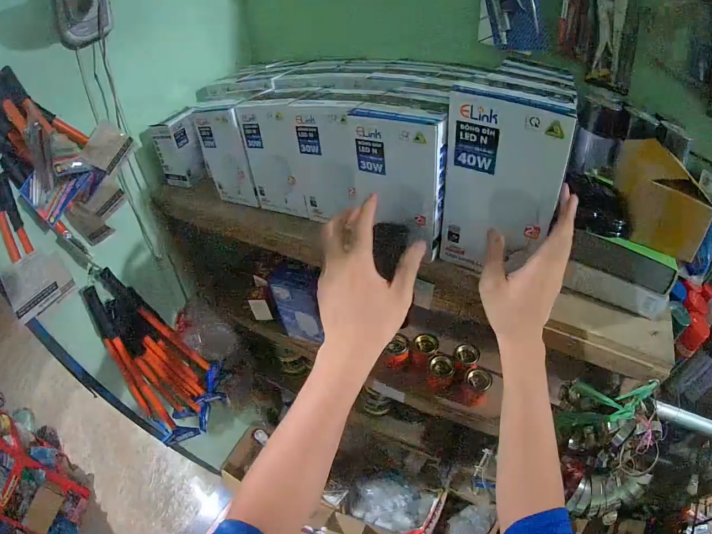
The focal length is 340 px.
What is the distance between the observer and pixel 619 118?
14.22 inches

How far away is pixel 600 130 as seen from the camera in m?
0.39

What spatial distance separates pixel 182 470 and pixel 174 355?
1.12 m

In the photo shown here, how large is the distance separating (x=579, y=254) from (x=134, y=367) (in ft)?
2.91

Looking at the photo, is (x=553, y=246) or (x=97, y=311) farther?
(x=97, y=311)

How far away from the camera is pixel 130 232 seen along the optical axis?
0.68 m

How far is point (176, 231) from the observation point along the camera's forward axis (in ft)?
2.33

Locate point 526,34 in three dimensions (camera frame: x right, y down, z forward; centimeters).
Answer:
(30.4, -43.5, 45.4)

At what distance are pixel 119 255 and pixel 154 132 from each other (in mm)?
313

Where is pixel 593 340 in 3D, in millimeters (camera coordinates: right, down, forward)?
(270, 78, 310)

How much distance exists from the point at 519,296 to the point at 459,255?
11.1 centimetres

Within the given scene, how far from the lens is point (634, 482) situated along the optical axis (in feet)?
0.96

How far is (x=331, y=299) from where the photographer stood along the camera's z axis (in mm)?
328

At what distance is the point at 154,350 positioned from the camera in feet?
2.25

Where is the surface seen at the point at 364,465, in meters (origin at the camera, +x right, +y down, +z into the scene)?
(0.026, 0.667, 1.007)

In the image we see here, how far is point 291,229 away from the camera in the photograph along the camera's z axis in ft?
2.11

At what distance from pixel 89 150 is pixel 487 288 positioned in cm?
71.7

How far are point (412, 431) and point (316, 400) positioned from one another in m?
0.72

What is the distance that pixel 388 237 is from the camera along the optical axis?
377mm
